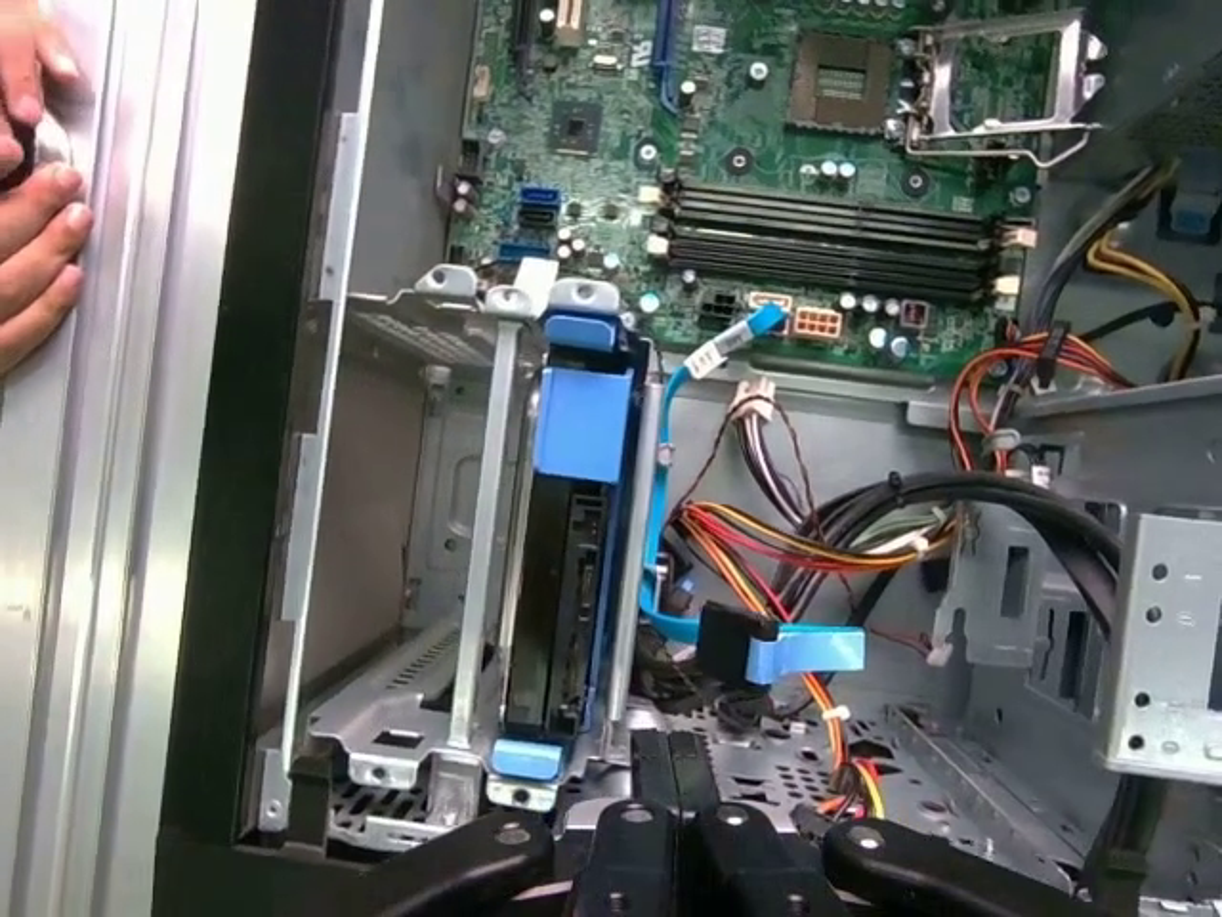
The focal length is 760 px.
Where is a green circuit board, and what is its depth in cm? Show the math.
Pixel: (569, 115)
Edge pixels: (464, 162), (1034, 194)
Size in the image = √((1034 - 464)² + (194 - 162)²) = 571 px
True size ≈ 24.2 cm
Distance = focal length · true size / size in the image = 760 · 24.2 / 571 = 32.2 cm
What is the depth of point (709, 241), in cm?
31.9
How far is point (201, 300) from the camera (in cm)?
35.2
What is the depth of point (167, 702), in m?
0.36
